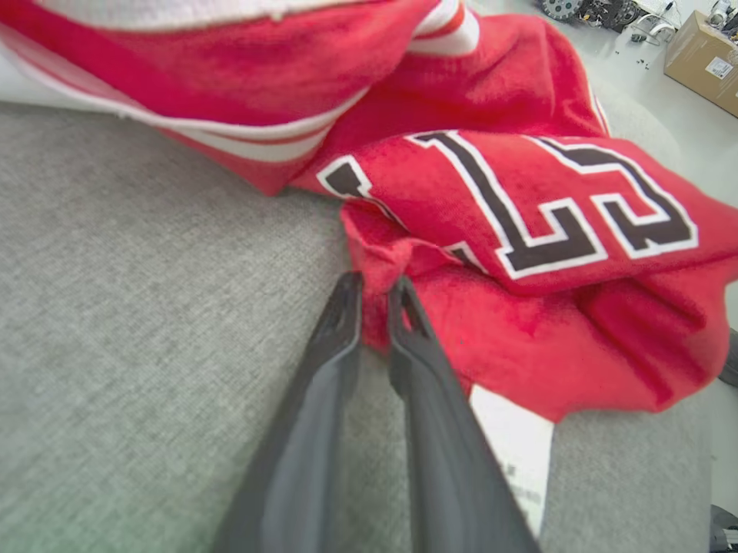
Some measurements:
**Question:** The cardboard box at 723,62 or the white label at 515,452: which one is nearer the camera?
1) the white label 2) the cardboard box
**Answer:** 1

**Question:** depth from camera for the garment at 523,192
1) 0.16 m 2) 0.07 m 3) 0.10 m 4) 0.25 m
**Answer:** 3

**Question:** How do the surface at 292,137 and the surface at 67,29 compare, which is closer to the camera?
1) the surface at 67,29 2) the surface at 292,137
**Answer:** 1

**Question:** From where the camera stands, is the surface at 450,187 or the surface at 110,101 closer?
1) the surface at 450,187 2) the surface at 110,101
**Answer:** 2

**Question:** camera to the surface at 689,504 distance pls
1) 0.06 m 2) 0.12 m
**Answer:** 2

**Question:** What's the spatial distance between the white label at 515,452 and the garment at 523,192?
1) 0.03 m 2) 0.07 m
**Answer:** 2

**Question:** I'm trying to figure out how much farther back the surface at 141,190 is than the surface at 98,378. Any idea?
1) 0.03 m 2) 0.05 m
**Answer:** 1

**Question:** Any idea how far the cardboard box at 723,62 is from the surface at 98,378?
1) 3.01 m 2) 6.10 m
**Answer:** 1

